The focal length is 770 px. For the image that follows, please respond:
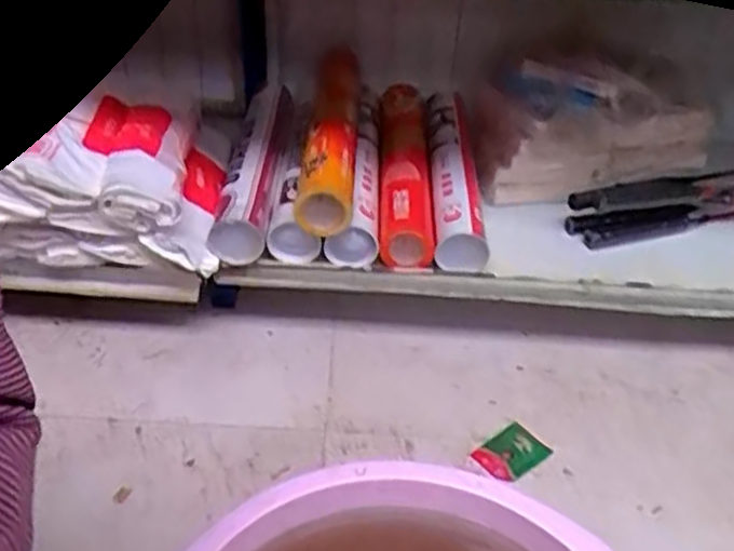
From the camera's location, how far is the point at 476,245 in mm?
880

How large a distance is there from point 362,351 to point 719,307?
0.47 metres

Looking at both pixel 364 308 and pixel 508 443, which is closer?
pixel 508 443

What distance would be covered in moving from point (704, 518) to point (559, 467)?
6.41 inches

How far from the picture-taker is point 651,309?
0.94 meters

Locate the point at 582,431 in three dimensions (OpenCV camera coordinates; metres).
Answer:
(0.246, 0.178, 0.882)

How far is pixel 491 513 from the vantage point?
634 millimetres

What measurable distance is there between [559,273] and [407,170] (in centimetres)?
24.8

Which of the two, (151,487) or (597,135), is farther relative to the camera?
(597,135)

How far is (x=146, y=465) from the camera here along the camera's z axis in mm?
819

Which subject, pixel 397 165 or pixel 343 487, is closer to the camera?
pixel 343 487

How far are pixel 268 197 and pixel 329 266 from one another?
108 millimetres

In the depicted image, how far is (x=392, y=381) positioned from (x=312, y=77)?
1.415ft

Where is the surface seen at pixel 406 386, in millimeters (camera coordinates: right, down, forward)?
(47, 132, 916)

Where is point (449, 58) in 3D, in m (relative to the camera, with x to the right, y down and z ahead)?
(0.123, -0.323, 1.149)

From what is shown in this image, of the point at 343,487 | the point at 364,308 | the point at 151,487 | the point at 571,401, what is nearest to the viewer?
the point at 343,487

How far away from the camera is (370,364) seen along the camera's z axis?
36.59 inches

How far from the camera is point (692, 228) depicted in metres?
1.00

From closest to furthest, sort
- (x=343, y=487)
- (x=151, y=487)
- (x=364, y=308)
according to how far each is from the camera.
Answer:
(x=343, y=487)
(x=151, y=487)
(x=364, y=308)

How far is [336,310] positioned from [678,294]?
0.43m

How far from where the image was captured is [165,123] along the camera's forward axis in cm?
91.5

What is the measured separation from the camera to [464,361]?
0.94m

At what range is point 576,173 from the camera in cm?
101.2
